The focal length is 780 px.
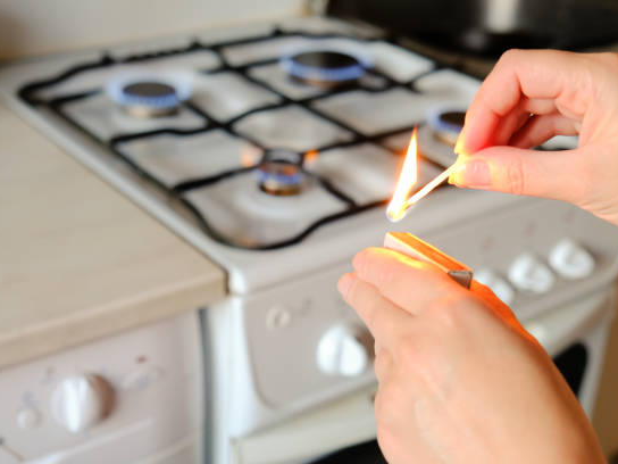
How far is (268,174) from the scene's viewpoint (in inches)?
31.1

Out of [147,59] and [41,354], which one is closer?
[41,354]

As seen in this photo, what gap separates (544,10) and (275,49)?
503 millimetres

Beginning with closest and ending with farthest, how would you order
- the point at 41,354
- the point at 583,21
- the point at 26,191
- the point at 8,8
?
the point at 41,354 → the point at 26,191 → the point at 8,8 → the point at 583,21

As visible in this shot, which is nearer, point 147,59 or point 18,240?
point 18,240

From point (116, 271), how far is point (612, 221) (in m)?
0.40

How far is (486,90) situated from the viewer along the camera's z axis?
1.97 ft

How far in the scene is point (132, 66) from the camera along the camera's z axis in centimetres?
109

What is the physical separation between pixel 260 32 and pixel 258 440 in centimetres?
73

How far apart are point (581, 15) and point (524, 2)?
10 cm

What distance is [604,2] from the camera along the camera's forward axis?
1.37 m

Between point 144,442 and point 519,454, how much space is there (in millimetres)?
398

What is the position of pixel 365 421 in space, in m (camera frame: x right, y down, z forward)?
(0.06, 0.20, 0.81)

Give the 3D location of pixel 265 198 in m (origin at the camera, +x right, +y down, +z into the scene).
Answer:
(-0.04, -0.03, 0.79)

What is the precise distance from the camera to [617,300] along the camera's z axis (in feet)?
3.47

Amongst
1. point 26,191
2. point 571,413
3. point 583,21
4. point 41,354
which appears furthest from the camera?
point 583,21

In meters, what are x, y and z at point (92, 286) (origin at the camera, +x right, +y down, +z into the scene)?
(-0.18, 0.04, 0.63)

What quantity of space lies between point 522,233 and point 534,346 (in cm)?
41

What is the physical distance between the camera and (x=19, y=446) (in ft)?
2.09

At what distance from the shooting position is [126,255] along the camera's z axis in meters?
0.67

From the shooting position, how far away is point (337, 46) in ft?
3.93

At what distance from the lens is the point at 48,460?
26.0 inches

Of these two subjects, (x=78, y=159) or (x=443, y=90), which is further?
(x=443, y=90)
